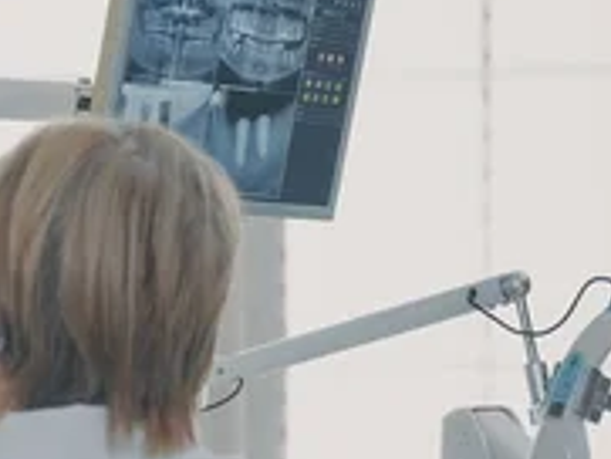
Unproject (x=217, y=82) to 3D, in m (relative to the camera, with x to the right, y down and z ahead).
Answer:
(-0.09, -0.14, 2.06)

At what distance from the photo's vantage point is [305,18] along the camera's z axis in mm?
2097

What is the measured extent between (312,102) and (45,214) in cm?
102

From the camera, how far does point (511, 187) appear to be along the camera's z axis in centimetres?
338

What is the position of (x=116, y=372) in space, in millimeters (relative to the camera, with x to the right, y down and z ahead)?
(-102, 78, 1136)

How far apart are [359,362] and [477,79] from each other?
49 centimetres

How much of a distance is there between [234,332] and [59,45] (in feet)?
1.77

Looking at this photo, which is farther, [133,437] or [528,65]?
[528,65]

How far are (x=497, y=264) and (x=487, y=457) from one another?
4.82 ft

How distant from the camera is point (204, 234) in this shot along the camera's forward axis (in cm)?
116

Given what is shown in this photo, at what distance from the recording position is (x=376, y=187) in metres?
3.38

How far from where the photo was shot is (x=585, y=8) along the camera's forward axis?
338 centimetres

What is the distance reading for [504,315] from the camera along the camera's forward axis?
11.2ft

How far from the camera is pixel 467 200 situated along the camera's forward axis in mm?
3385

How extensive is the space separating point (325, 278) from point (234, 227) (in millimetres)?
2186

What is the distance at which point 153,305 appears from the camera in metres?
1.14

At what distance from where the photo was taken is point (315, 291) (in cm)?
337

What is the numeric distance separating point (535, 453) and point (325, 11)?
531 millimetres

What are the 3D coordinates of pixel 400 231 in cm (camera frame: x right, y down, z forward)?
(15, 0, 338)
